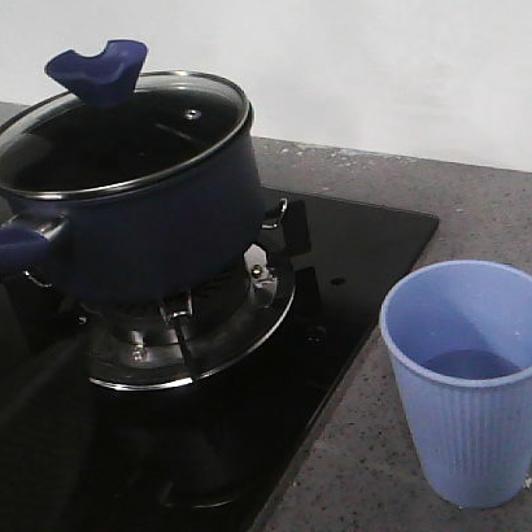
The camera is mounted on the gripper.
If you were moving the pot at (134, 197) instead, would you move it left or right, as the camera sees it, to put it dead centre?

right

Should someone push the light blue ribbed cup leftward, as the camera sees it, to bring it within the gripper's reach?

yes

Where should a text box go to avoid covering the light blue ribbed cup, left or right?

left

